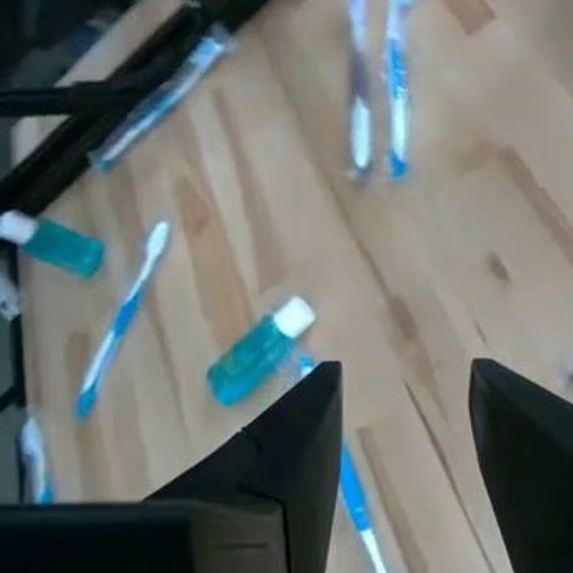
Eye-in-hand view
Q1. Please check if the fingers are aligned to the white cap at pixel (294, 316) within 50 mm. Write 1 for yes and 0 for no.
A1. 0

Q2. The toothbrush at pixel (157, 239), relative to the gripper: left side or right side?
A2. left

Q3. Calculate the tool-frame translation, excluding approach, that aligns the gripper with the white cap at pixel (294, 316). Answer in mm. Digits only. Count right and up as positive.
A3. -59, -87

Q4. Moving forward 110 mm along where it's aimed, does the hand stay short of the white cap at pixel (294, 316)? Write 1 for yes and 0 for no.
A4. 1

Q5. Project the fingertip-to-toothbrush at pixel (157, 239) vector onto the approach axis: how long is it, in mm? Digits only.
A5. 377

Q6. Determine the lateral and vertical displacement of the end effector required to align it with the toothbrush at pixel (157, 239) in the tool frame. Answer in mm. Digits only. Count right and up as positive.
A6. -196, -67

